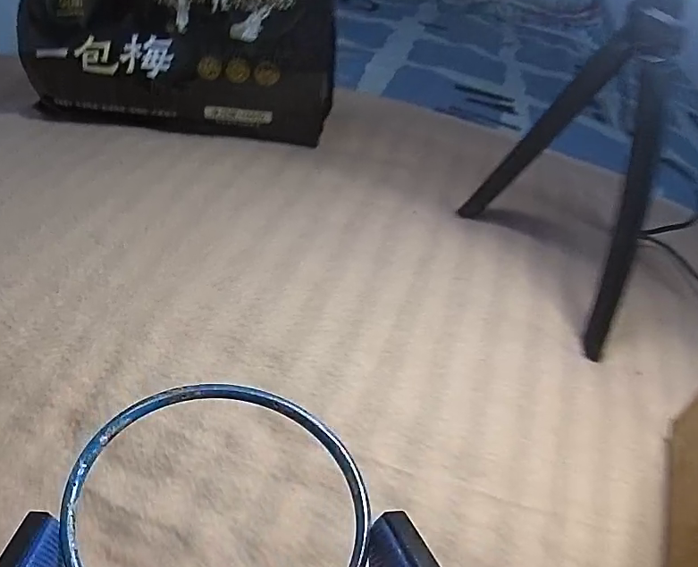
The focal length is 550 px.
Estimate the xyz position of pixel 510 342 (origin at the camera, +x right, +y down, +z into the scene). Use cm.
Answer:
(8.0, 2.6, 26.2)

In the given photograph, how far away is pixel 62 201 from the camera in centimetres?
29.9

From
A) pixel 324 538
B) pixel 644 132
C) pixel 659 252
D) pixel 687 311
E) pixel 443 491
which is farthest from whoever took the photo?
pixel 659 252

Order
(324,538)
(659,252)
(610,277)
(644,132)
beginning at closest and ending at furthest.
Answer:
1. (324,538)
2. (644,132)
3. (610,277)
4. (659,252)

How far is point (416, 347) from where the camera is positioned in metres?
0.248

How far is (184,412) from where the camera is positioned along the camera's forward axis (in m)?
0.202

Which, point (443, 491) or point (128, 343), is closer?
point (443, 491)

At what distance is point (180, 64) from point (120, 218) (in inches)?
5.11

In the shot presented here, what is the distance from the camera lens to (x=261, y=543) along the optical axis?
0.168m

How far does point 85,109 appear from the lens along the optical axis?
379 millimetres

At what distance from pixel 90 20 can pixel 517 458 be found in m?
0.382

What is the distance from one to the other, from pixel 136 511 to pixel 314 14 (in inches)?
12.10

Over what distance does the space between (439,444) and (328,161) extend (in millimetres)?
216

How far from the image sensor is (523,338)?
0.266 meters

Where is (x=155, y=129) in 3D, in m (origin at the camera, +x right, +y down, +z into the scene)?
(-0.136, -0.117, 0.376)

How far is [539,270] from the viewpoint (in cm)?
31.2

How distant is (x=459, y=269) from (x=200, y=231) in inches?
5.57

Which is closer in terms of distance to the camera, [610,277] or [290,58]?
[610,277]

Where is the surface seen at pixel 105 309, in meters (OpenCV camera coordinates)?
(-0.113, 0.010, 0.238)

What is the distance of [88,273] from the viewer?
255 millimetres

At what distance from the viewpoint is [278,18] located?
0.332m

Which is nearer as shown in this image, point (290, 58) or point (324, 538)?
point (324, 538)
